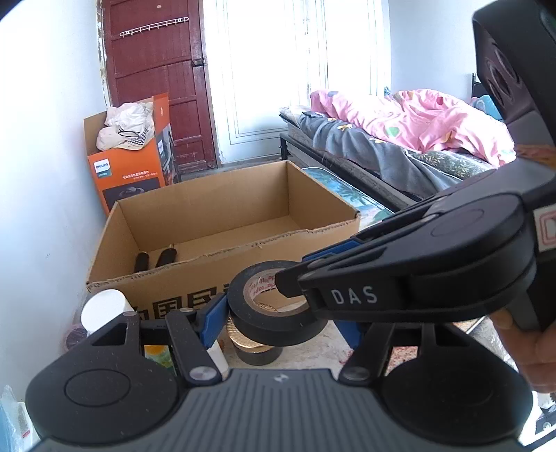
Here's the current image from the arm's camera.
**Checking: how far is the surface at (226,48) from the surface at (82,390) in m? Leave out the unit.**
2.21

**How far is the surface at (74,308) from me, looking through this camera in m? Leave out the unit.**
0.88

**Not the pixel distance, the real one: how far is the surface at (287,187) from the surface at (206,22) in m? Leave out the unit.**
1.92

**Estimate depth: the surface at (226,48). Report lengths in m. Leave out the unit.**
1.60

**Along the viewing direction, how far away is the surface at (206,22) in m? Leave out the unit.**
1.43

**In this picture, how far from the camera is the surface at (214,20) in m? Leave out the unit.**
1.44

